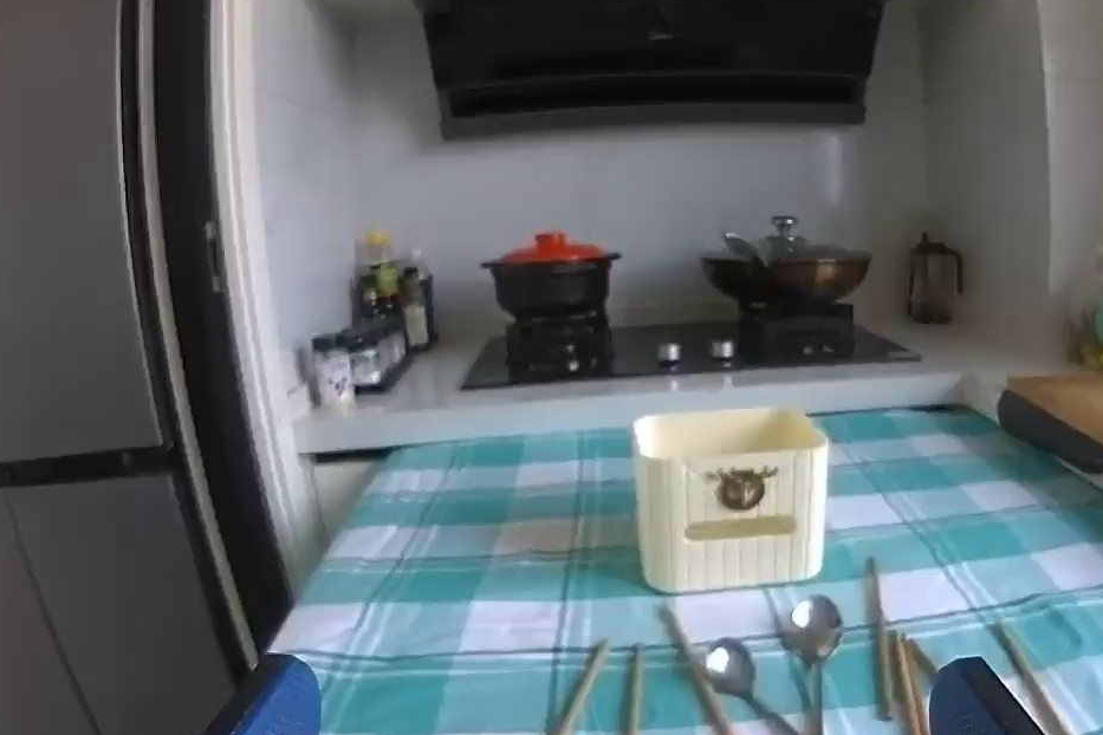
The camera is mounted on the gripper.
[request] Nudging the cream ribbed plastic utensil box located at (728, 489) so it sits nearer the image's vertical centre line means moving it which way, right or left?
[1] right [2] left
[reply] 2
[request] After exchanging the two side halves of this picture, would the right half contain the cream ribbed plastic utensil box located at (728, 489)?
[1] no [2] yes
[reply] 1
